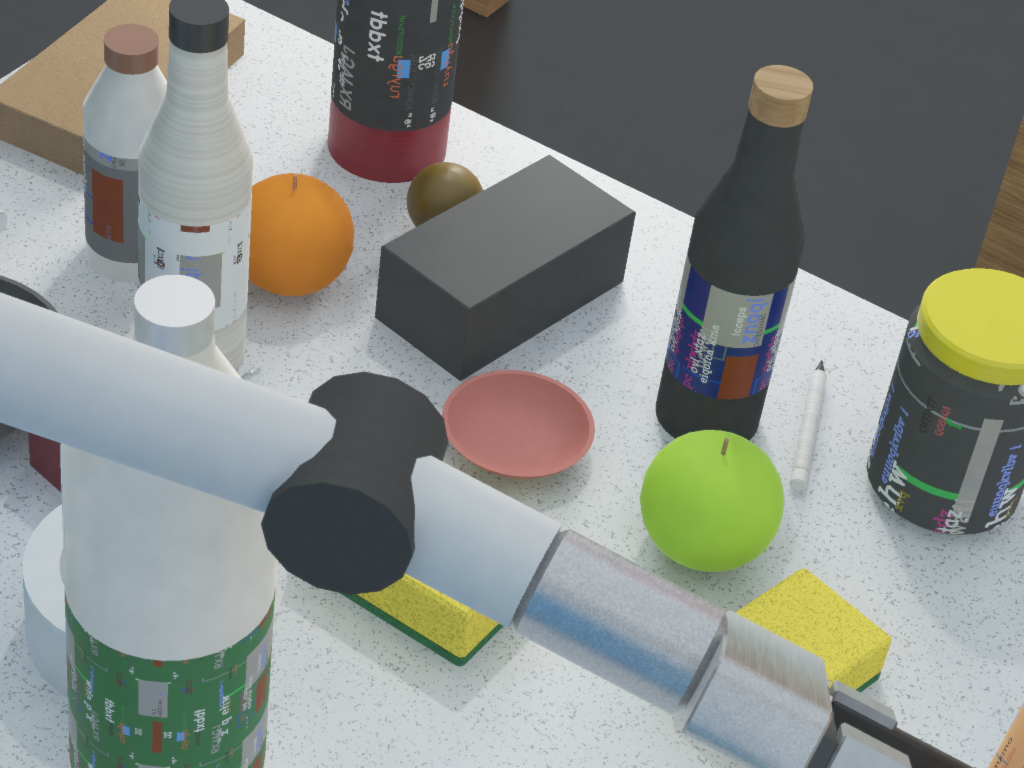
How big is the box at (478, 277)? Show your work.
Actual span ≈ 15.4 cm
Edge pixels: (393, 330), (612, 196)
Span in pixels = √((612 - 393)² + (330 - 196)²) = 257 px
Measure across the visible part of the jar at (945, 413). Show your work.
Actual span ≈ 14.2 cm
Edge pixels: (945, 274), (945, 532)
Span in pixels = 532 - 274 = 258 px
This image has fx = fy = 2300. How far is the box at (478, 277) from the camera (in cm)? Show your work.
Depth = focal length · actual span / span in pixels = 2300 · 15.4 / 257 = 137.8 cm
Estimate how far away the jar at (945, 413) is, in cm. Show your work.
Depth = focal length · actual span / span in pixels = 2300 · 14.2 / 258 = 126.6 cm
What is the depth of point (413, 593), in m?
1.141
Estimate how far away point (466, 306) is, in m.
1.273
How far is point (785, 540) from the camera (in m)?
1.244
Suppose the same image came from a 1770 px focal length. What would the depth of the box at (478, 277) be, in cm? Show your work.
Depth = focal length · actual span / span in pixels = 1770 · 15.4 / 257 = 106.1 cm
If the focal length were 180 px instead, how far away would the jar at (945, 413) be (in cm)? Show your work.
Depth = focal length · actual span / span in pixels = 180 · 14.2 / 258 = 9.9 cm
